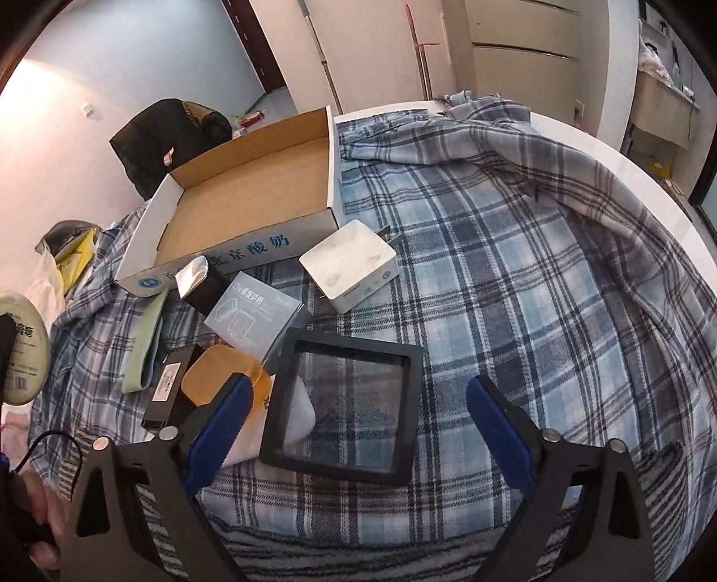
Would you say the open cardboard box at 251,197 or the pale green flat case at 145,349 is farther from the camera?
the open cardboard box

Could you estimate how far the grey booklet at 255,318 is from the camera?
16.1 centimeters

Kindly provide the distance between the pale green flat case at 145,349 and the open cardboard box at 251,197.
18.3 centimeters

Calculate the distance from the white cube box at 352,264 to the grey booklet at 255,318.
6.7 centimeters

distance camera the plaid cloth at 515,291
14.9 centimeters

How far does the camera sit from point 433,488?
10.9 centimeters

